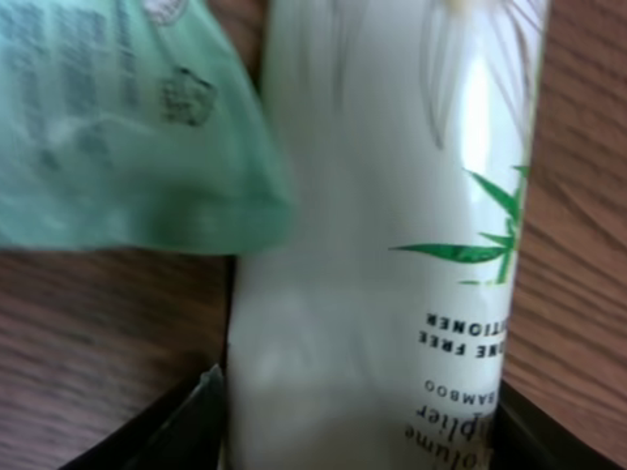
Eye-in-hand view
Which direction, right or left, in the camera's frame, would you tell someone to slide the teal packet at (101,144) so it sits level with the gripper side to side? right
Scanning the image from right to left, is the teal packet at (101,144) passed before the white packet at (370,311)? no
